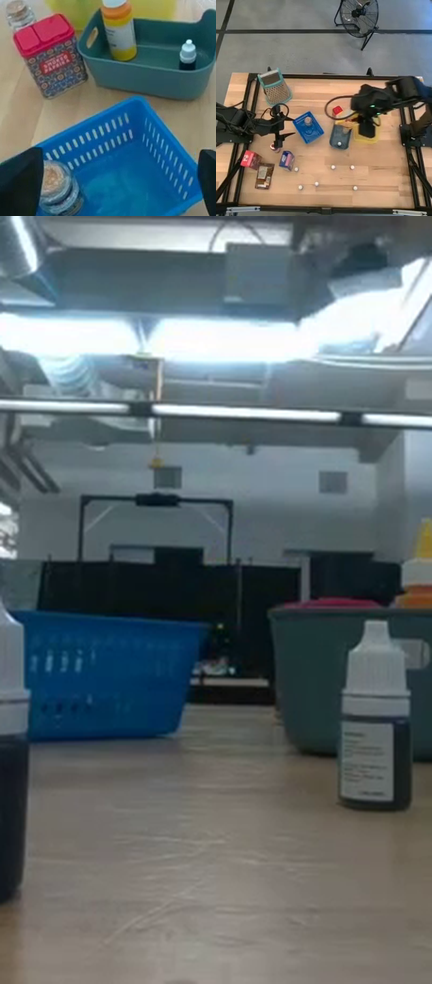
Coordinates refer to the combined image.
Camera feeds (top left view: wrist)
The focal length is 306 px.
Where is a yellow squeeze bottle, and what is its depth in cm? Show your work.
Location: (115, 16)
Opposite edges: (102, 16), (131, 12)
Span in the image = sqrt((131 - 102)^2 + (16 - 12)^2) = 29 px
Real span: about 3.4 cm
Distance = focal length * real span / span in the image = 306 * 3.4 / 29 = 35.9 cm
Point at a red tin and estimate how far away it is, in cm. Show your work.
Location: (51, 55)
Opposite edges: (37, 21), (69, 87)
Span in the image = sqrt((69 - 37)^2 + (87 - 21)^2) = 73 px
Real span: about 8.8 cm
Distance = focal length * real span / span in the image = 306 * 8.8 / 73 = 36.9 cm
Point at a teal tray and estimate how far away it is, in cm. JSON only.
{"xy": [159, 48], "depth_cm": 40.1}
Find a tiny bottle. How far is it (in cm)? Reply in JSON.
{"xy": [188, 55], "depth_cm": 33.9}
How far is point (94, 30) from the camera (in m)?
0.378
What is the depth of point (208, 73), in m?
0.308
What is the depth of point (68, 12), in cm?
43.4
